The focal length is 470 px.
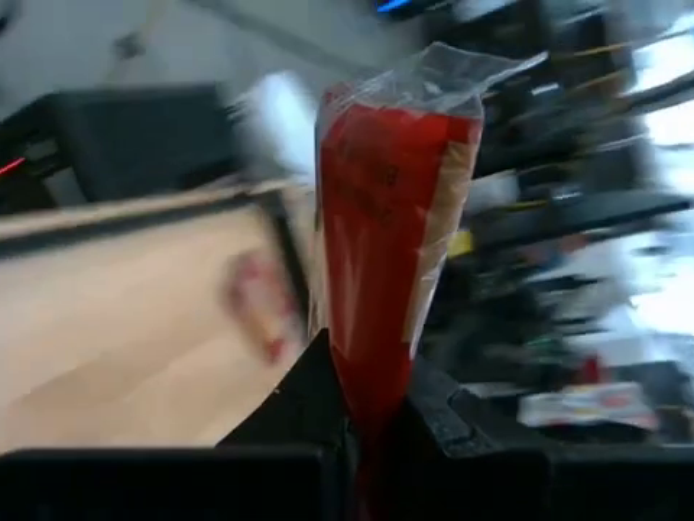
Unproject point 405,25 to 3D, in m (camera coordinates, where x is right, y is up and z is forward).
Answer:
(0.649, 2.652, 5.352)

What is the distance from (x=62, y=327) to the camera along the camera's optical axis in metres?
0.41

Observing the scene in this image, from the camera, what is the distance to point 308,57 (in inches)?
131.95

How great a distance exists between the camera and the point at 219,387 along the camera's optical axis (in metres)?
0.59

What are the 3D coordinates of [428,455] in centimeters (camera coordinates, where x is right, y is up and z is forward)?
(1.0, -2.5, 6.1)

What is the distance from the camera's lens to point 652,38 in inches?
155.87

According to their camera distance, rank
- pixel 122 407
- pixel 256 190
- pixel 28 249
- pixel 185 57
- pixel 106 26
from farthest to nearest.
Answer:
pixel 185 57 > pixel 106 26 > pixel 256 190 > pixel 122 407 > pixel 28 249

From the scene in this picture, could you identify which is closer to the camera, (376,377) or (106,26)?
(376,377)

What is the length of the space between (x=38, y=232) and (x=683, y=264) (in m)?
4.83

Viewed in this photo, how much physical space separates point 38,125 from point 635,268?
468.7 centimetres

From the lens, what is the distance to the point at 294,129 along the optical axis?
1508mm

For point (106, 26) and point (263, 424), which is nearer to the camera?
point (263, 424)

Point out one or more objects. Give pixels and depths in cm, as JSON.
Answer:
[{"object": "bag", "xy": [367, 390], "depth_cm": 7.6}]

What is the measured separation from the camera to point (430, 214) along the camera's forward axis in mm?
70

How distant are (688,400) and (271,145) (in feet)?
14.26

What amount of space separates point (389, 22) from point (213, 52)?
11.862 feet

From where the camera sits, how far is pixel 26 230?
387 millimetres

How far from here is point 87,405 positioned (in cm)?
42.0
